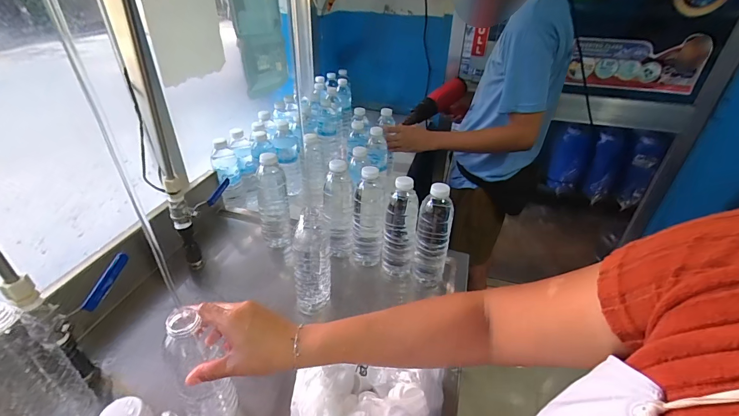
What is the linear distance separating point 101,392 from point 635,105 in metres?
1.656

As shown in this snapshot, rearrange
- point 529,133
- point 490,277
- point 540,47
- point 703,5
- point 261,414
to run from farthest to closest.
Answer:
point 490,277, point 703,5, point 529,133, point 540,47, point 261,414

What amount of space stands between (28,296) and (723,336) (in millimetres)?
644

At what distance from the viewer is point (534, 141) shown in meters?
0.942

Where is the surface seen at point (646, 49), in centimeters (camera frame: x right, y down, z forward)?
(92.0, -52.5, 118.4)

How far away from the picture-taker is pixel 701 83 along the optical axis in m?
1.183

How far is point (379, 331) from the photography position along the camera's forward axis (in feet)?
1.295

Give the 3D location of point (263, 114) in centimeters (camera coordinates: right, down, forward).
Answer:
(-28.8, -25.3, 96.6)

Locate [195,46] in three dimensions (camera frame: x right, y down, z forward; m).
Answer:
(-0.390, -0.362, 0.800)

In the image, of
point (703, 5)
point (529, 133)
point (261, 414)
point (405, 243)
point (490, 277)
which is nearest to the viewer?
point (261, 414)

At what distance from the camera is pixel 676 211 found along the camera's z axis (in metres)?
1.467

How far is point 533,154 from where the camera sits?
1045 mm

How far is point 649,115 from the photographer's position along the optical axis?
4.211 feet

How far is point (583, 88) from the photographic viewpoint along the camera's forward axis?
1.250m

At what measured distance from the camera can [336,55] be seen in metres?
1.391

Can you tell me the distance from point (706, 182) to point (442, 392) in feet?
5.024

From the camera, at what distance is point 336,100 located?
121.3cm

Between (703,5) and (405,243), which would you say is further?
(703,5)

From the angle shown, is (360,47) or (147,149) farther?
(360,47)

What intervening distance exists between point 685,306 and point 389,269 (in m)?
0.518

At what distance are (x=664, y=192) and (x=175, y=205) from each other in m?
1.729

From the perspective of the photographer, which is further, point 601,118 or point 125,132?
point 601,118

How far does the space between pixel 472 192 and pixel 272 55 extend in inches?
28.61
